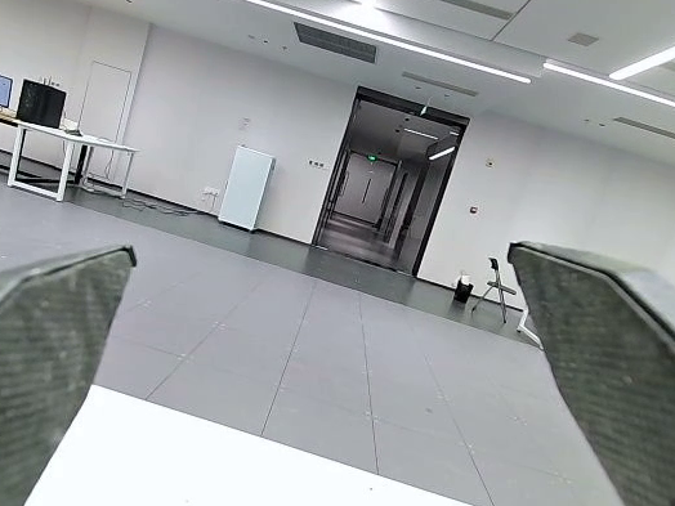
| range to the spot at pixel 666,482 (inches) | 2.1 |
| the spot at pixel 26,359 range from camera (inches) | 2.4 |
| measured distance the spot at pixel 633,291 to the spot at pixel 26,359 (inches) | 3.7 |
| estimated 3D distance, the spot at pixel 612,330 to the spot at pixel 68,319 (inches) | 3.7 |
